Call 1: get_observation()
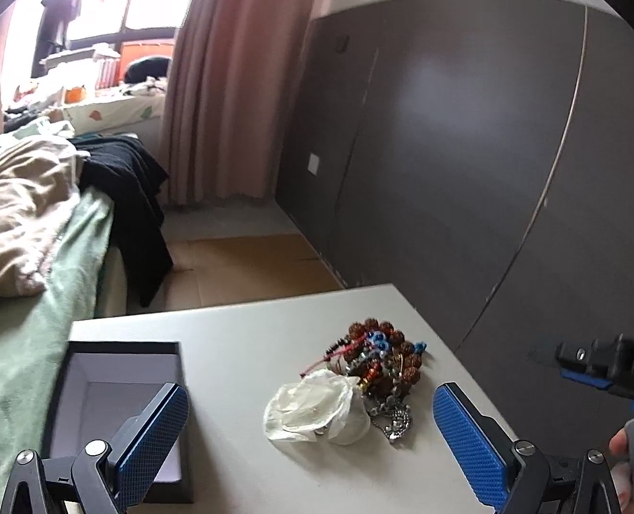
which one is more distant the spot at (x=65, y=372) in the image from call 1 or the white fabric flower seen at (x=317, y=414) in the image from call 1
the white fabric flower seen at (x=317, y=414) in the image from call 1
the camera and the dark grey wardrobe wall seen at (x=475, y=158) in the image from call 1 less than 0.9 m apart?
yes
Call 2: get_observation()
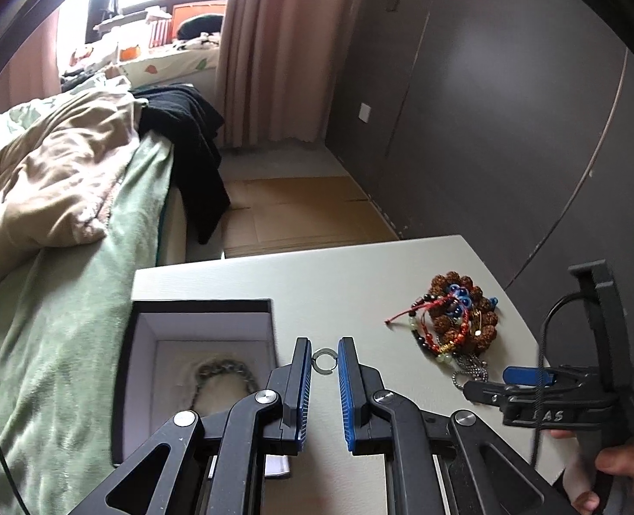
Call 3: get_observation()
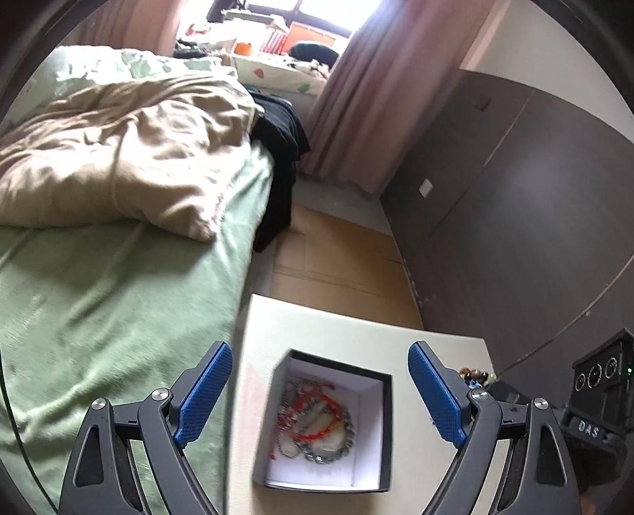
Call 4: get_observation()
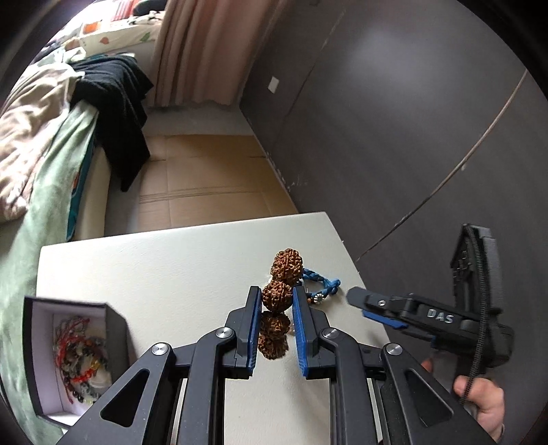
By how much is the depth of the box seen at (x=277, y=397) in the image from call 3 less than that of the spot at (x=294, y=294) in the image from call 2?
0.089 m
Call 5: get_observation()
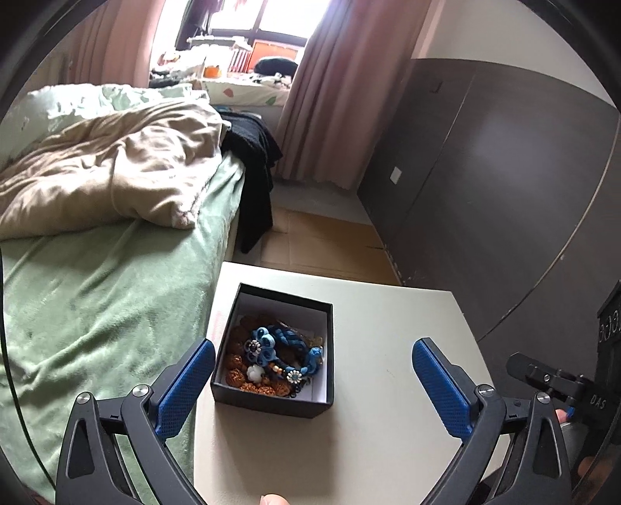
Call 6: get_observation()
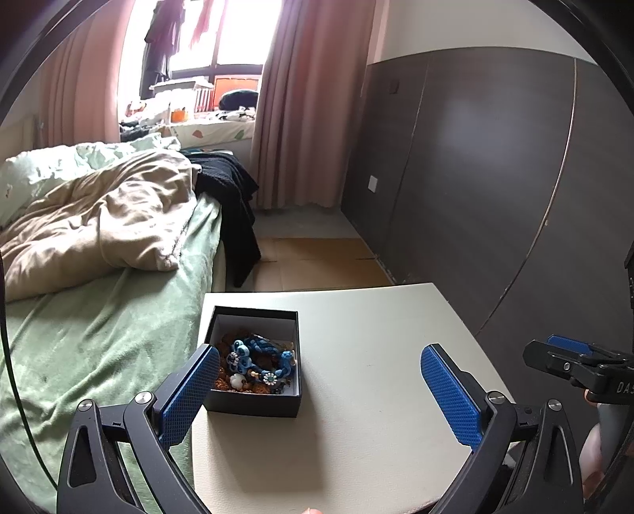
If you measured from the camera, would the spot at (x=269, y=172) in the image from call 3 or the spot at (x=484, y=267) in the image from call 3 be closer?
the spot at (x=269, y=172) in the image from call 3
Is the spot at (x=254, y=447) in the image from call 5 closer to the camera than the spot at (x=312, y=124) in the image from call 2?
yes
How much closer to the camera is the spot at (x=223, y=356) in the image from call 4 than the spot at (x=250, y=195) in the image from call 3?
0.364 m
